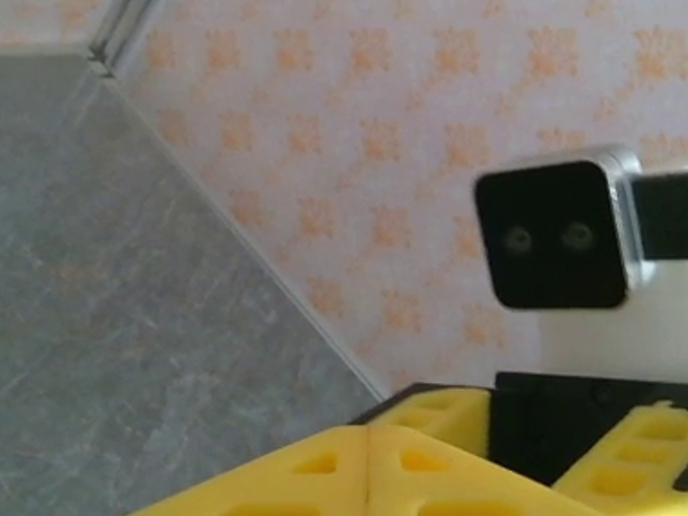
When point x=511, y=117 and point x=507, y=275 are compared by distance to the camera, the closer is point x=507, y=275.
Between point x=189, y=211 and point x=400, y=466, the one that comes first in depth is point x=400, y=466.
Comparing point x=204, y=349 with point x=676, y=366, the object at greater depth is point x=204, y=349.
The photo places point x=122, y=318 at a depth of 60.0 centimetres.
